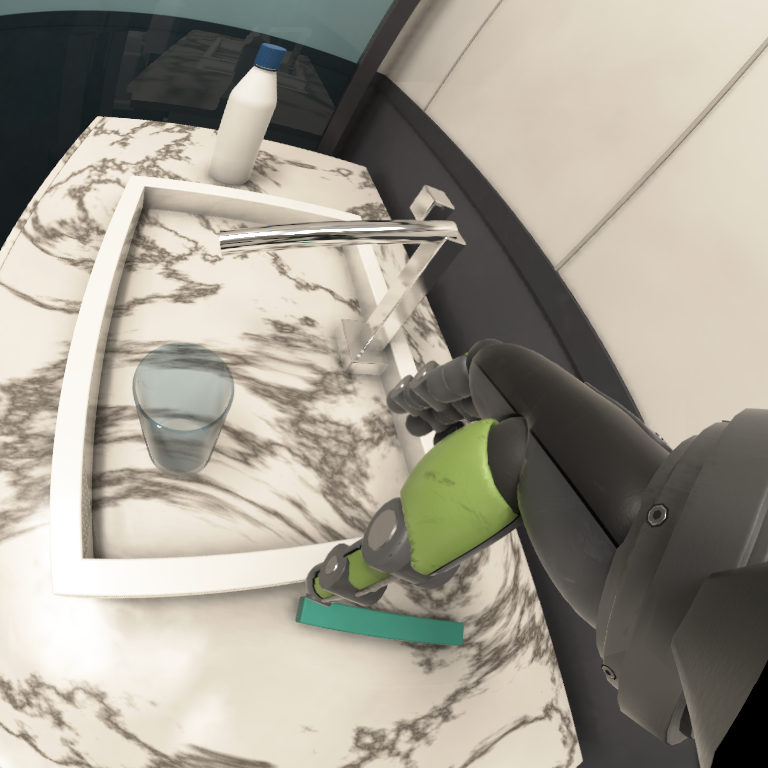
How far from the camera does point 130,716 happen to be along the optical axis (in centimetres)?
14.9

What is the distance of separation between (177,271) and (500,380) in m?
0.394

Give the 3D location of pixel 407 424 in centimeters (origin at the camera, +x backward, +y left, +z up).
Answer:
(-21.0, -1.3, -2.2)

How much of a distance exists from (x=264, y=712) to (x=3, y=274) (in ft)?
1.565

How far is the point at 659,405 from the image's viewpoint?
0.299 meters

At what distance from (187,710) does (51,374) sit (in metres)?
0.289

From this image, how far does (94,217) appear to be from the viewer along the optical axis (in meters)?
0.349

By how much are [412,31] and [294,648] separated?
1.160 metres

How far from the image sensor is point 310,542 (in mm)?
293

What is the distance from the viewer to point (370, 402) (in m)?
0.405

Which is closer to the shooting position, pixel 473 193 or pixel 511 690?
pixel 511 690

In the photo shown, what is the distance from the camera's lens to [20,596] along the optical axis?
0.153 meters

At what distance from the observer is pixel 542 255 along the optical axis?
0.415 meters

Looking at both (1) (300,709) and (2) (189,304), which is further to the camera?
(2) (189,304)

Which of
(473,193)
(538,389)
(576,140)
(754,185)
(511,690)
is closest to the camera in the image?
(538,389)

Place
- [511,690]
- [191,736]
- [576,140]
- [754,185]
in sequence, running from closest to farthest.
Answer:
1. [191,736]
2. [754,185]
3. [511,690]
4. [576,140]

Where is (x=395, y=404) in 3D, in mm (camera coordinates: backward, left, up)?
(-196, -6, -10)

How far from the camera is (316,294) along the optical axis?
0.456 metres

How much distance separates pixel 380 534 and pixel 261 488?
0.732 feet

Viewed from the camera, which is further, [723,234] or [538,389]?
[723,234]

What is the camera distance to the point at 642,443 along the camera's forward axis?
0.064m

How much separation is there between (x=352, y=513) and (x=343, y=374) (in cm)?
15.0

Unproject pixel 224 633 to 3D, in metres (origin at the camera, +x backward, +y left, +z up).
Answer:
(-0.220, 0.115, -0.180)
